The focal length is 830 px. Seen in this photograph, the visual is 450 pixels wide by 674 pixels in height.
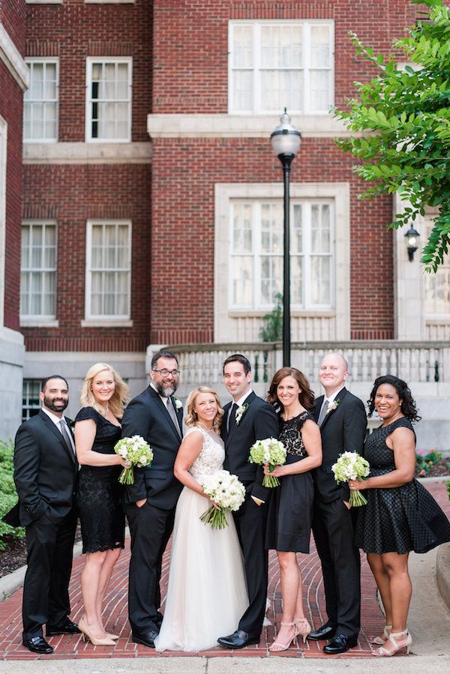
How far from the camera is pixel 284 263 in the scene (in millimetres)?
12133

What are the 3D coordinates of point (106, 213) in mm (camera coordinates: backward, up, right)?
(-18844, 2821, -2710)

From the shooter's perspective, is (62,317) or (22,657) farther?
(62,317)

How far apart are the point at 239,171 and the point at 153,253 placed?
2.52 meters

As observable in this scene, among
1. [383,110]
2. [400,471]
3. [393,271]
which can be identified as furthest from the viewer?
[393,271]

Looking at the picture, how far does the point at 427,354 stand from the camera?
49.9 feet

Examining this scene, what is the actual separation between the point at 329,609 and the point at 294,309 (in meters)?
11.3

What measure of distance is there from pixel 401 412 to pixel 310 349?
9.17m

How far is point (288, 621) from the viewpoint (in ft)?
20.0

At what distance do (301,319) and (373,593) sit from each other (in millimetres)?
9771

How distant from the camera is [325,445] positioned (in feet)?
20.4

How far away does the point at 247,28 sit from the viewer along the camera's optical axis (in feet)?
57.9

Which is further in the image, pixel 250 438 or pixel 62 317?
pixel 62 317

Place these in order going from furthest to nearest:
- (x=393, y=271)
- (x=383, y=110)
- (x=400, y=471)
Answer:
(x=393, y=271)
(x=383, y=110)
(x=400, y=471)

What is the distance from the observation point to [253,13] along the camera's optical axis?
17.5 meters

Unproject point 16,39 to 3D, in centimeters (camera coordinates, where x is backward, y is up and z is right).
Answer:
(-1619, 583, -409)

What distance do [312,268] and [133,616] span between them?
39.6 feet

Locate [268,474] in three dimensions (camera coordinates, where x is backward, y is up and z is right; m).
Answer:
(-6.10, -1.02, 0.32)

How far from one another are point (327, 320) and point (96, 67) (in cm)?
809

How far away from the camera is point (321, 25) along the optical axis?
17.6m

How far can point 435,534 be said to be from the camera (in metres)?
5.97

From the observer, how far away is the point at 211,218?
57.3 ft

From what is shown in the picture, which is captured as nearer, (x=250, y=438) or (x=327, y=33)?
(x=250, y=438)
